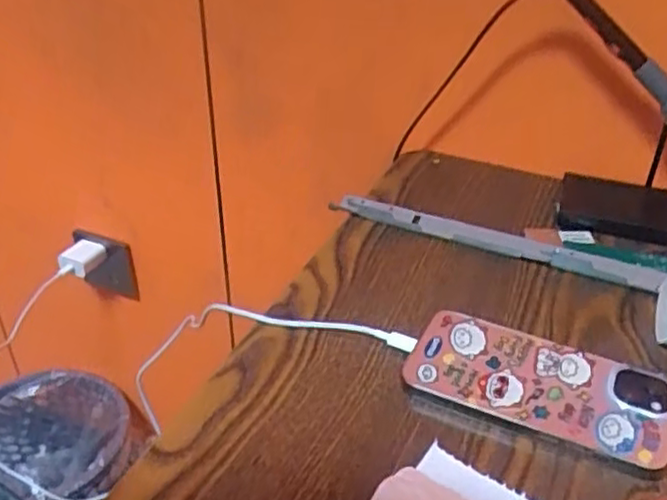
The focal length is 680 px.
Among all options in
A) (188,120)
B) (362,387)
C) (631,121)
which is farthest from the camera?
(188,120)

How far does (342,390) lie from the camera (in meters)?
0.378

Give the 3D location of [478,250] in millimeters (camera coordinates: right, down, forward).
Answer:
(101, 0, 473)

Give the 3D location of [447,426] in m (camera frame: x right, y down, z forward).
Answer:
(0.061, 0.094, 0.362)

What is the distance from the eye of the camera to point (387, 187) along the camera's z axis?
0.567 meters

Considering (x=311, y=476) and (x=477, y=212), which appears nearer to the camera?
(x=311, y=476)

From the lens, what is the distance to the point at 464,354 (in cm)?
38.4

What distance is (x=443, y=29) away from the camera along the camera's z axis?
47.1cm

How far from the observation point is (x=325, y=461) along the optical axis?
342 mm

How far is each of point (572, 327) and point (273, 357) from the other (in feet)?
0.601

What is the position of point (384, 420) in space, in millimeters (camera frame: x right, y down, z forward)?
(27, 91, 363)

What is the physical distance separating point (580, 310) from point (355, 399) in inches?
6.21

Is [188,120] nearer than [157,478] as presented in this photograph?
No

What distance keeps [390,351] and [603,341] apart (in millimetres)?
130

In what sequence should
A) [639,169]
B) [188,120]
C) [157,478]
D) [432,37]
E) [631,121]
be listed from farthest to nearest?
[188,120]
[639,169]
[631,121]
[432,37]
[157,478]

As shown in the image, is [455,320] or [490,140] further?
[490,140]

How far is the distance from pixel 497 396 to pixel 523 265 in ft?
0.415

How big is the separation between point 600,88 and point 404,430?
0.989 ft

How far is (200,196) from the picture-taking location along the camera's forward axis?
820 millimetres

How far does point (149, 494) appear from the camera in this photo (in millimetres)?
326

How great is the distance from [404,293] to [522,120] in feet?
0.671

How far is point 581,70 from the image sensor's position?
1.558 feet

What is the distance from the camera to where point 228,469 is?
0.337 meters
